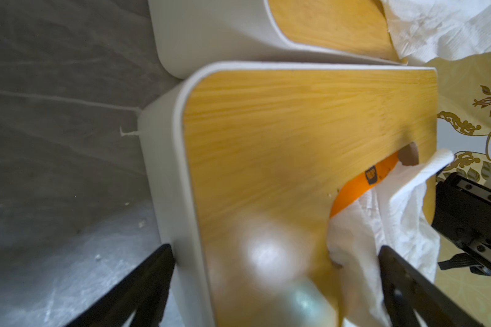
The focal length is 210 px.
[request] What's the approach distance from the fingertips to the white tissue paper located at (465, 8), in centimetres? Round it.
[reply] 6
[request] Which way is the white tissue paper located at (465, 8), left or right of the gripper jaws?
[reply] right
